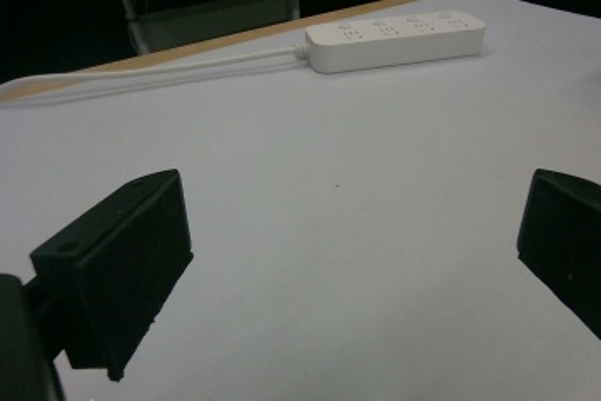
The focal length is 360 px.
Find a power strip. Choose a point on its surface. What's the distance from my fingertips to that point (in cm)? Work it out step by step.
Where the fingertips would meet: at (359, 207), depth ≈ 11.2 cm
Power strip: at (368, 44), depth ≈ 38.4 cm
Ahead = object depth - fingertip depth = 38.4 - 11.2 = 27.2 cm
Right of the fingertips ≈ 3.3 cm
Down from the fingertips ≈ -16.8 cm
Straight-line distance = √(ahead² + right² + down²) = √(27.2² + 3.3² + (-16.8)²) = 32.1 cm
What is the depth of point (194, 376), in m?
0.165
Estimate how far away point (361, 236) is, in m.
0.226
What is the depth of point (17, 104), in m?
0.370
